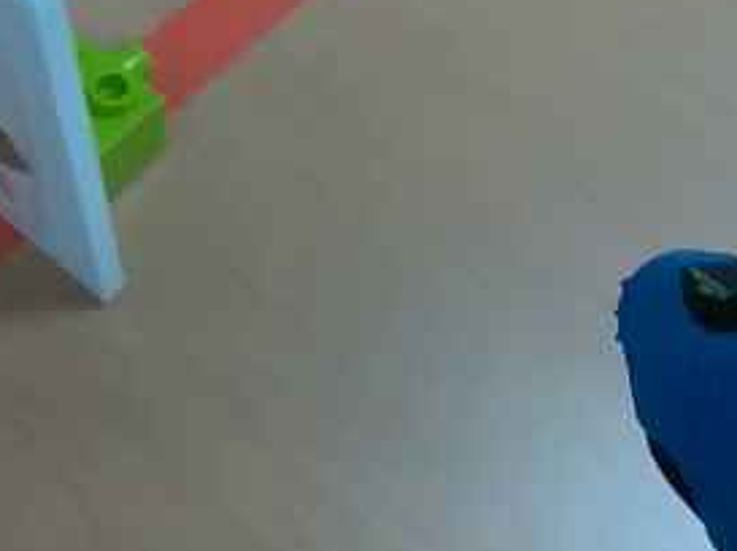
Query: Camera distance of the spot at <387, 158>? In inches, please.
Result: About 9.9 in
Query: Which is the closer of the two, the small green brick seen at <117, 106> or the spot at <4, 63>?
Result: The spot at <4, 63>
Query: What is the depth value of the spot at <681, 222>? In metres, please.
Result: About 0.250 m
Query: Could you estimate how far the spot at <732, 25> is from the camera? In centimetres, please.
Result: About 27.5 cm
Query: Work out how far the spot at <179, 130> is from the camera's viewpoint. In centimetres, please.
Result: About 24.9 cm
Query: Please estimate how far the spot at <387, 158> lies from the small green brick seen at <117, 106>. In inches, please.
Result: About 2.6 in
